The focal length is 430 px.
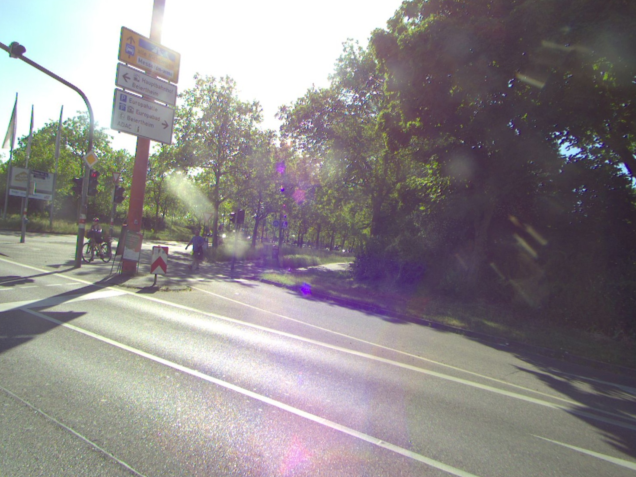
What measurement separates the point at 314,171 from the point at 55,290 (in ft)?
71.8

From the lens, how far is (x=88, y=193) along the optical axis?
42.9 ft

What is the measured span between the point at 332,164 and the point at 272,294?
22.3 metres

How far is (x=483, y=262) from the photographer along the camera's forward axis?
46.1 ft

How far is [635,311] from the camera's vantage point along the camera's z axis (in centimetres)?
1129

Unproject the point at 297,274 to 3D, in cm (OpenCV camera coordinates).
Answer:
(-106, 174, 2124)

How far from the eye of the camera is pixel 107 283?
11.3 meters

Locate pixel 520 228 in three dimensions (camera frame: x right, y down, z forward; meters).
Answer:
(7.99, -0.37, 17.61)

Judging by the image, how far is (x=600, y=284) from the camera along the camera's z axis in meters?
12.0

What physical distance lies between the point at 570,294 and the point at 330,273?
44.8ft

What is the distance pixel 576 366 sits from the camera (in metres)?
8.88

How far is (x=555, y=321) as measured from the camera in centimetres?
1212

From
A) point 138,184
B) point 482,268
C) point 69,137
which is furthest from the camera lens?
point 138,184

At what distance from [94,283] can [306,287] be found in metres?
7.27

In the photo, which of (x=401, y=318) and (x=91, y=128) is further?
(x=91, y=128)

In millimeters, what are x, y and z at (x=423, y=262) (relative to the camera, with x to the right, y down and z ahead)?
(3720, 831, 15600)

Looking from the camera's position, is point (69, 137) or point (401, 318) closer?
point (401, 318)

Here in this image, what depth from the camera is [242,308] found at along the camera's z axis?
9.96m

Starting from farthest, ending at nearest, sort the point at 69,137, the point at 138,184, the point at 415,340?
the point at 138,184, the point at 69,137, the point at 415,340

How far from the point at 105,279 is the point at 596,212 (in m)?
16.1

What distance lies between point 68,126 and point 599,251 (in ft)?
134

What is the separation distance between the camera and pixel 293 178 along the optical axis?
102 ft

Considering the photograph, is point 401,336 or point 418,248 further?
point 418,248
